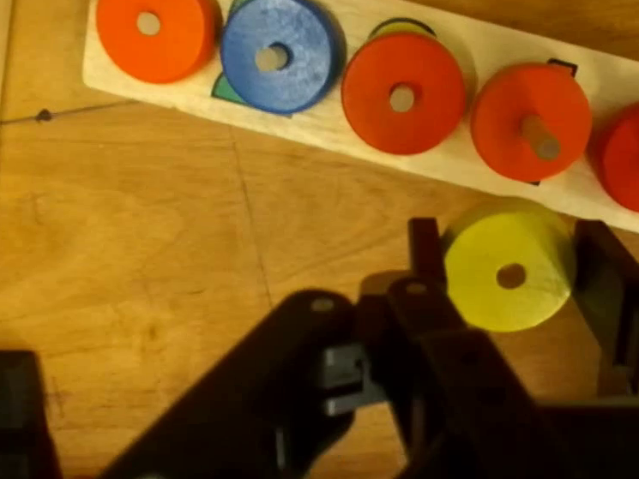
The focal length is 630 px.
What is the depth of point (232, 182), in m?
0.230
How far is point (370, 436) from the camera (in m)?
0.252
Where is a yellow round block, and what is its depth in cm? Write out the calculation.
Pixel: (509, 239)
Edges: (504, 200), (516, 330)
Apparent size = √((516 − 504)² + (330 − 200)²) = 131 px
Physical size ≈ 3.4 cm
Depth = focal length × physical size ÷ apparent size = 630 × 3.4 ÷ 131 = 16.4 cm
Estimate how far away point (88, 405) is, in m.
0.259
